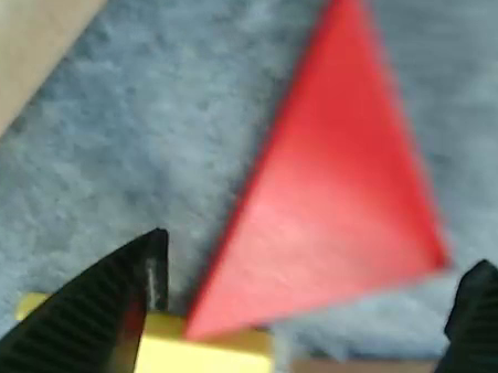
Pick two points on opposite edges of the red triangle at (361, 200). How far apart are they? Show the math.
Physical span: about 4.4 cm
Opposite edges: (260, 156), (443, 237)
Span in pixels = sqrt((443 - 260)^2 + (237 - 156)^2) = 200 px
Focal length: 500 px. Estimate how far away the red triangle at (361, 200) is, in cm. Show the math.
Depth = focal length * physical span / span in pixels = 500 * 4.4 / 200 = 11.0 cm
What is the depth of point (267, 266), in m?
0.116
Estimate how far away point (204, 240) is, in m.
0.125
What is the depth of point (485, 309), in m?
0.091
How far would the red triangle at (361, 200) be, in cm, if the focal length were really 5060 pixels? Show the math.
Depth = focal length * physical span / span in pixels = 5060 * 4.4 / 200 = 111.3 cm
